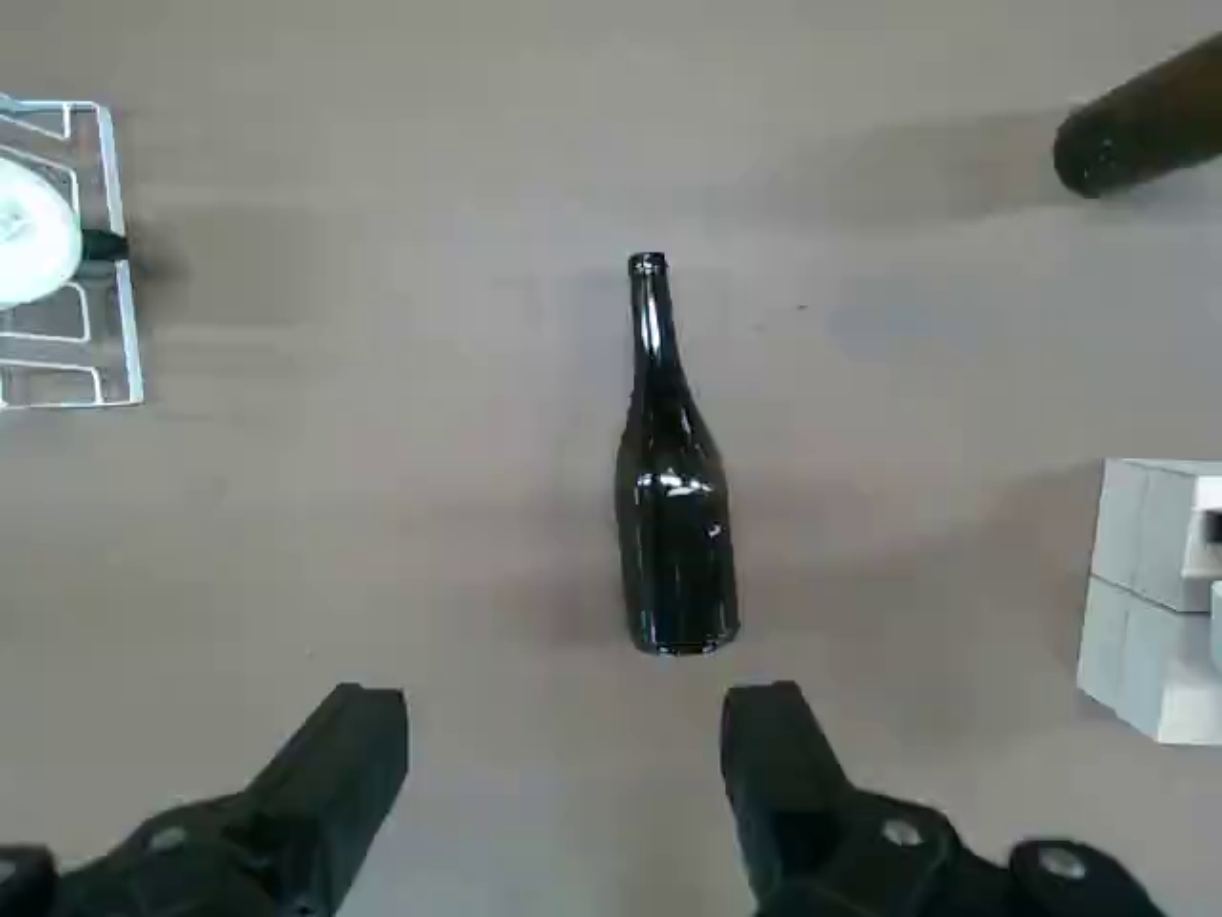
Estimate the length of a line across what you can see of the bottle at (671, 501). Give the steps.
Real size ≈ 29.4 cm
Edges: (647, 252), (686, 654)
Apparent size = √((686 - 647)² + (654 - 252)²) = 404 px
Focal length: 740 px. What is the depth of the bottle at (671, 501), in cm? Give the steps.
Distance from the camera = focal length · real size / apparent size = 740 · 29.4 / 404 = 53.9 cm
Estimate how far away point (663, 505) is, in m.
0.53
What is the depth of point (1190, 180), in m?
0.58
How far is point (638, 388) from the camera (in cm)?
55.4
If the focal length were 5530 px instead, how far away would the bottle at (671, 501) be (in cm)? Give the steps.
Distance from the camera = focal length · real size / apparent size = 5530 · 29.4 / 404 = 402.4 cm
